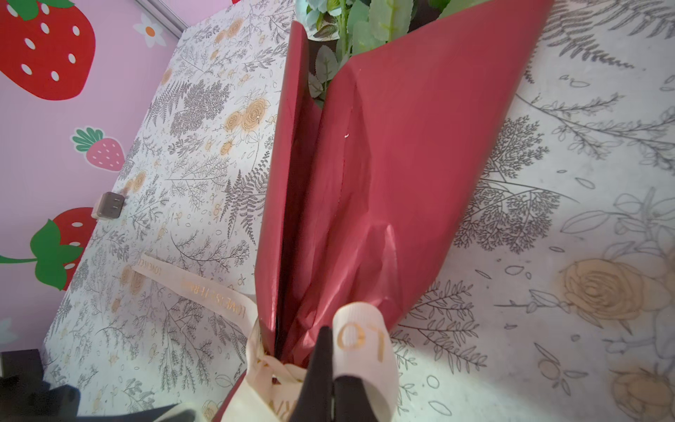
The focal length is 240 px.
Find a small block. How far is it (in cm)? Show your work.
Position in the image: (108, 206)
Edges: (104, 219), (112, 192)
Apparent size = sqrt((112 - 104)**2 + (219 - 192)**2) = 28 px
Physical size ~ 4.6 cm
Distance from the camera = focal length * physical size / apparent size = 240 * 4.6 / 28 = 39.4 cm
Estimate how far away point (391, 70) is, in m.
0.147
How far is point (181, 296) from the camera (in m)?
0.268
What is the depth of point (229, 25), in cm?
43.0
